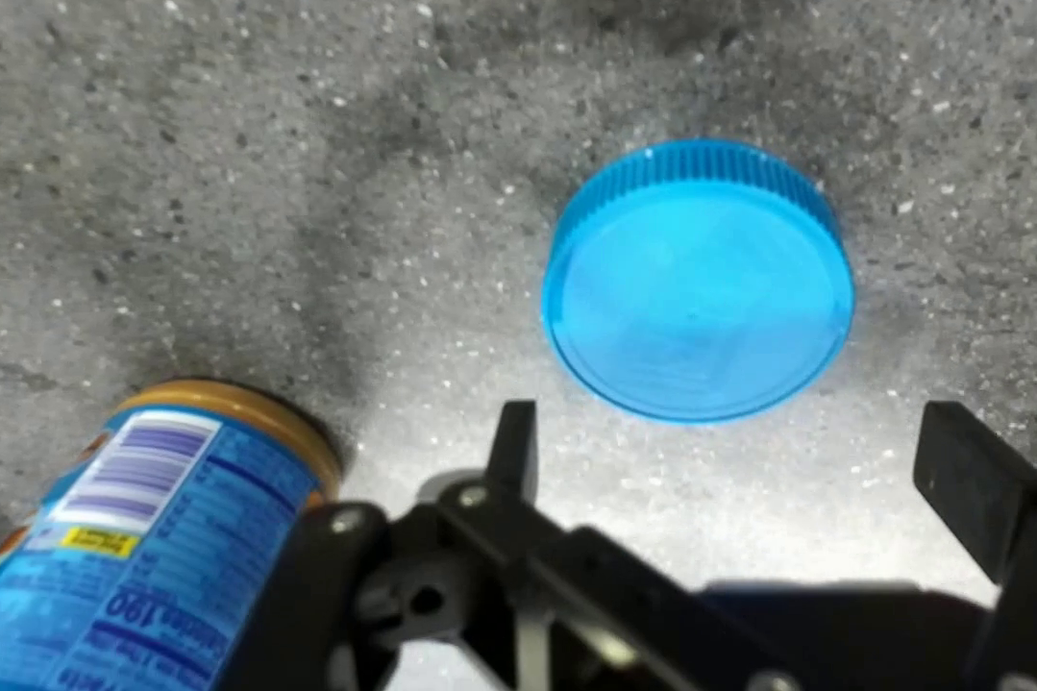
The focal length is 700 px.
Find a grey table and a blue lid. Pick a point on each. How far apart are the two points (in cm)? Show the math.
Grey table: at (260, 191), depth ≈ 17.1 cm
Blue lid: at (699, 298), depth ≈ 14.7 cm
Offset across the image ≈ 10.6 cm
Depth offset = 17.1 - 14.7 = 2.4 cm
Total distance = √(offset across the image² + depth offset²) = √(10.6² + 2.4²) = 10.9 cm
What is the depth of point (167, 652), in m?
0.163
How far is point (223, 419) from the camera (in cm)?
20.3
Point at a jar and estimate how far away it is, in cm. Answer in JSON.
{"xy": [163, 548], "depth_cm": 17.3}
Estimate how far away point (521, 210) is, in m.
0.169
